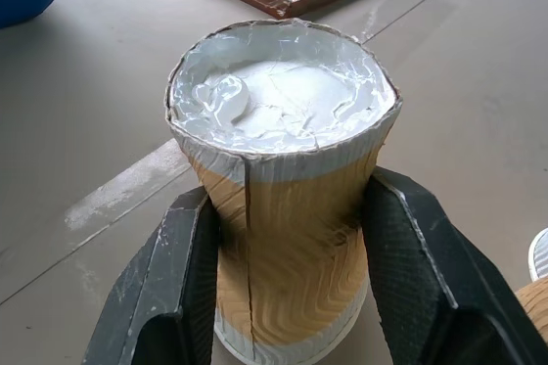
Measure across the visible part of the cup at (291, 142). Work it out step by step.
True size ~ 11.0 cm
Edges: (263, 21), (338, 344)
Apparent size = sqrt((338 - 263)**2 + (344 - 21)**2) = 332 px
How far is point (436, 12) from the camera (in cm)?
36.9
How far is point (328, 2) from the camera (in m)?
0.357
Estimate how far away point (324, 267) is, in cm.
9.9
